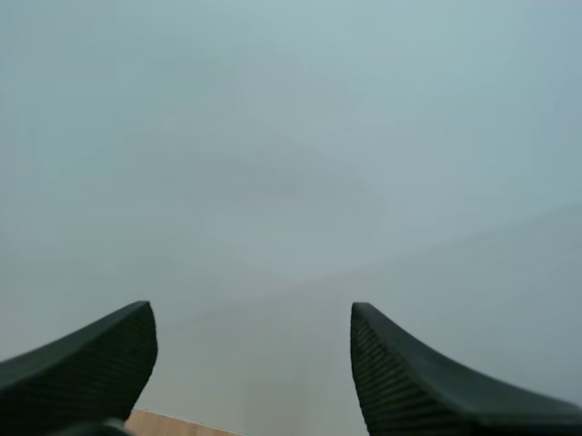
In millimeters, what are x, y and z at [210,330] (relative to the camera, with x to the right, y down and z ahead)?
(-88, 116, 376)

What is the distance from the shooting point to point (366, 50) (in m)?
0.20

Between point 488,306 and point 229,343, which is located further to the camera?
point 229,343

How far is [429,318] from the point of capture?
31.9 cm

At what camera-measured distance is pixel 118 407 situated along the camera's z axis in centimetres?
9.2

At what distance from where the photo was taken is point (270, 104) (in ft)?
0.76

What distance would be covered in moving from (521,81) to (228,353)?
1.188ft

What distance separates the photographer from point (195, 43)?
0.712ft

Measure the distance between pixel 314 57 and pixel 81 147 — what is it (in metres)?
0.19

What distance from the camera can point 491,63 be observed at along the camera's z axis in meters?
0.20

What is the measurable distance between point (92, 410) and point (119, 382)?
0.01 metres

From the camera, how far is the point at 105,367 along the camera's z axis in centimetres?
8.7

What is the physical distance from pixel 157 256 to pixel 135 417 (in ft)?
1.05

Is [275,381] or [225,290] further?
[275,381]

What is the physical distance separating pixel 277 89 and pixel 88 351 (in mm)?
190

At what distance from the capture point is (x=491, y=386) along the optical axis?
0.06 m

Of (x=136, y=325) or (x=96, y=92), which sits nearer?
(x=136, y=325)

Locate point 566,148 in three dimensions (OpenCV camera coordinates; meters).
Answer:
(0.173, -0.047, 0.222)

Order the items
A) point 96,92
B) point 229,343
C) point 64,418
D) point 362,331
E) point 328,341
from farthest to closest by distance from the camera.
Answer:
1. point 229,343
2. point 328,341
3. point 96,92
4. point 362,331
5. point 64,418

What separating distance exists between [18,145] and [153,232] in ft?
0.41

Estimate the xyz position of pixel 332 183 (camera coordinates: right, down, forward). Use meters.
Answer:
(0.029, -0.028, 0.259)

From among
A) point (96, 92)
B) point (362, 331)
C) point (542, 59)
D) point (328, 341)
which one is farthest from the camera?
point (328, 341)

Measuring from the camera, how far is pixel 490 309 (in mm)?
302
